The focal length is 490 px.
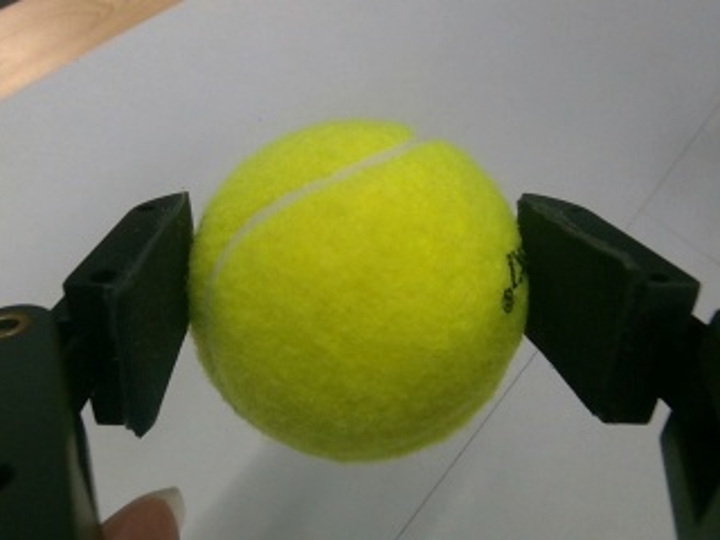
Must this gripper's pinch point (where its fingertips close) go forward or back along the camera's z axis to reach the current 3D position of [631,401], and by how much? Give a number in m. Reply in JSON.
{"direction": "back", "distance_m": 0.029}

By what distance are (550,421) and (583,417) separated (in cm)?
1.6

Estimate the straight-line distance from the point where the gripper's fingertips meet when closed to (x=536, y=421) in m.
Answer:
0.153

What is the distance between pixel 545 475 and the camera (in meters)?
0.207

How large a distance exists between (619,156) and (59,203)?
312mm

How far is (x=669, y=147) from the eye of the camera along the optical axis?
1.015ft

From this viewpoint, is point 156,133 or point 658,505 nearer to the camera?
point 658,505

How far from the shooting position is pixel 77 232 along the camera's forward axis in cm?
22.5

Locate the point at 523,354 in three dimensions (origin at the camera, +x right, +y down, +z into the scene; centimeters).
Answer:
(7.4, 3.9, 23.1)

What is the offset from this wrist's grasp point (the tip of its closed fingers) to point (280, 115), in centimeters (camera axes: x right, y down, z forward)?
(-4.2, -8.4, 16.9)

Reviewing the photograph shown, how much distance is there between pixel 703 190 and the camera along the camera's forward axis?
11.67 inches

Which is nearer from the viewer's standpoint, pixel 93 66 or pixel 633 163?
pixel 93 66

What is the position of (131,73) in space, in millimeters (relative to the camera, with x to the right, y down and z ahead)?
(-135, -116, 278)

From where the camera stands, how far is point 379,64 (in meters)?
0.308

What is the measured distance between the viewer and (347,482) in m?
0.193

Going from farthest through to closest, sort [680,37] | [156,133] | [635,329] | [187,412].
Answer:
[680,37]
[156,133]
[187,412]
[635,329]

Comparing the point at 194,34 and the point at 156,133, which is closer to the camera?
the point at 156,133

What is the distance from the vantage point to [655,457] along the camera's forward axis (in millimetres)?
218

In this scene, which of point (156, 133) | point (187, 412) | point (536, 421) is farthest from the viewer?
point (156, 133)

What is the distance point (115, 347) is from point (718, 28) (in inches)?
18.35

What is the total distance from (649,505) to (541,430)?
0.049 meters

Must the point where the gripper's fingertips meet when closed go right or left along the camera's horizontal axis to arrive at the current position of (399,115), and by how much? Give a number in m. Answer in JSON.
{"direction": "right", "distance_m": 0.026}

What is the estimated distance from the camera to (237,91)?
282 millimetres

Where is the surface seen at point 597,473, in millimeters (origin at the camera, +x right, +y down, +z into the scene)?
(99, 85, 211)

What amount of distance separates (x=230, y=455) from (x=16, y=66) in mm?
290

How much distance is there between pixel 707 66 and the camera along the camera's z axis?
352 mm

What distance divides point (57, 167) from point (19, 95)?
0.202 feet
